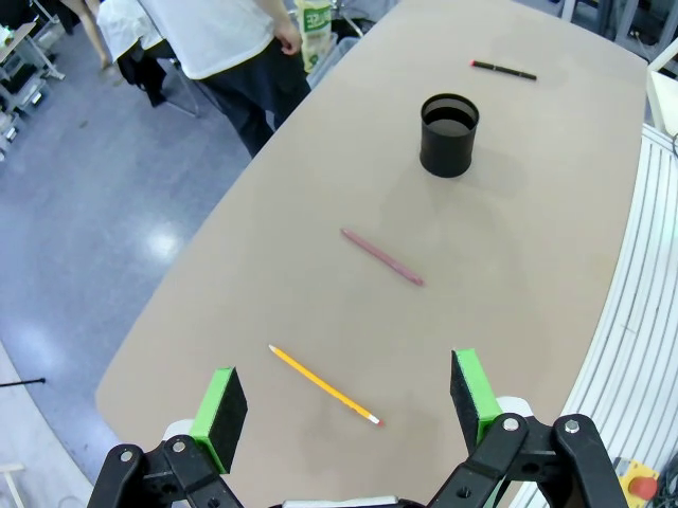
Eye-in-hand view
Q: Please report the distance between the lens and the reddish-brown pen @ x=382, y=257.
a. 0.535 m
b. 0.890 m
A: a. 0.535 m
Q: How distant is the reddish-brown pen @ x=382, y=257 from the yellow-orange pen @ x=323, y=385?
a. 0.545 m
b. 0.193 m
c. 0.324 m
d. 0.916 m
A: b. 0.193 m
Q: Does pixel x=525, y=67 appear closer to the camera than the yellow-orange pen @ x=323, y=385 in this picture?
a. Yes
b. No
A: b. No
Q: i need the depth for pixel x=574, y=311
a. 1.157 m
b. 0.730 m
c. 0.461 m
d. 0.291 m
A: c. 0.461 m
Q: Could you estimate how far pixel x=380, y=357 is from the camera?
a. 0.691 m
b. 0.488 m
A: b. 0.488 m
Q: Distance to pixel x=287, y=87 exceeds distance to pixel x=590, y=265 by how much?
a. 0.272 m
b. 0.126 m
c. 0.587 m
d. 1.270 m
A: c. 0.587 m
